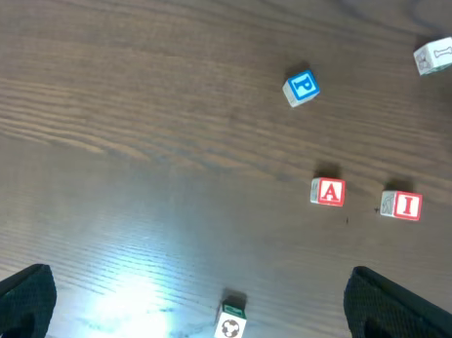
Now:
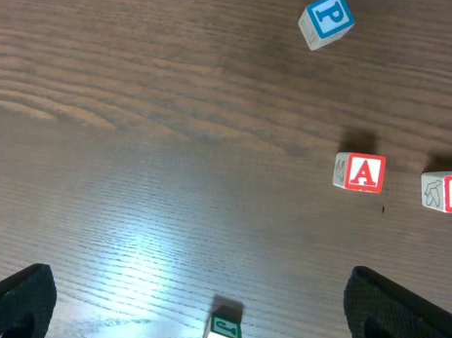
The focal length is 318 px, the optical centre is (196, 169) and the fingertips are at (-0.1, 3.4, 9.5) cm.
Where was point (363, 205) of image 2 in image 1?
[332, 216]
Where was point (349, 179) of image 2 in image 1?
[321, 196]
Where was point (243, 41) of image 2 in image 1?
[244, 100]
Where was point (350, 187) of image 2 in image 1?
[322, 202]
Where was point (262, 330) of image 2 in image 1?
[260, 315]
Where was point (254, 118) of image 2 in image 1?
[252, 153]
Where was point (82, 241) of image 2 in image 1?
[122, 245]
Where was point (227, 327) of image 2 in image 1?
[235, 311]
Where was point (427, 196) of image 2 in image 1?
[383, 206]
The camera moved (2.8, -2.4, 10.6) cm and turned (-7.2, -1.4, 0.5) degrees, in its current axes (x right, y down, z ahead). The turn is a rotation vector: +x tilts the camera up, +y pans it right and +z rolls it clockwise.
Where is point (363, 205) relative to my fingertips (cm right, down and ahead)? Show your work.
Match in image 1: (332, 216)
Lens distortion: small
With the camera's turn undone = (332, 216) rotated by (7.2, 1.4, -0.5) degrees = (340, 175)
Disparity in y = 175 - 205 = -30 px
Pixels from centre = 175 - 169 = 6 px
Depth = (focal length * move down - pixels from centre * move ahead) / disparity = (318 * (-2.4) - 6 * 10.6) / (-30) = (-763.2 - 63.6) / (-30) = -826.8 / (-30) = 27.6 cm
Right of the camera = (x - centre x) * depth / focal length = (363 - 196) * 27.6 / 318 = 14.5 cm
Down from the camera = (y - centre y) * depth / focal length = (205 - 169) * 27.6 / 318 = 3.1 cm
From the fingertips = (right, down, depth) - fingertips = (14.5, 3.1, 27.6) - (-0.1, 3.4, 9.5) = (14.6, -0.3, 18.1) cm
Between the fingers? no
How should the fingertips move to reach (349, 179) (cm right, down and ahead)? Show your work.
Match in image 1: (321, 196)
Lens distortion: small
With the camera's turn undone = (321, 196) rotated by (7.2, 1.4, -0.5) degrees = (330, 155)
Disparity in y = 155 - 179 = -24 px
Pixels from centre = 155 - 169 = -14 px
Depth = (focal length * move down - pixels from centre * move ahead) / disparity = (318 * (-2.4) - (-14) * 10.6) / (-24) = (-763.2 - (-148.4)) / (-24) = -614.8 / (-24) = 25.6 cm
Right of the camera = (x - centre x) * depth / focal length = (349 - 196) * 25.6 / 318 = 12.3 cm
Down from the camera = (y - centre y) * depth / focal length = (179 - 169) * 25.6 / 318 = 0.8 cm
From the fingertips = (right, down, depth) - fingertips = (12.3, 0.8, 25.6) - (-0.1, 3.4, 9.5) = (12.4, -2.6, 16.1) cm
Between the fingers? no
